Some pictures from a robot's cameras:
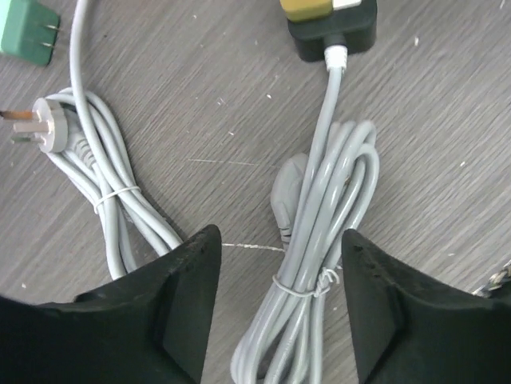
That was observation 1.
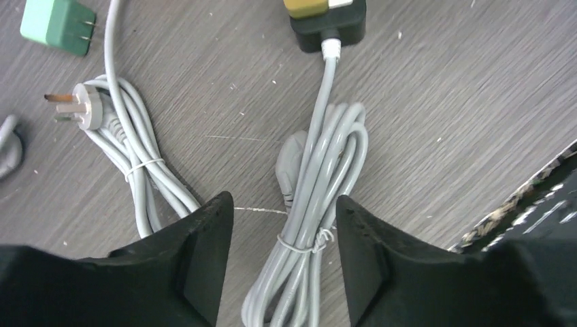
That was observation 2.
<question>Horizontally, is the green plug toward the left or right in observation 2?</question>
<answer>left</answer>
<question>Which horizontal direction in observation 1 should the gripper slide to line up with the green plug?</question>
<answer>left</answer>
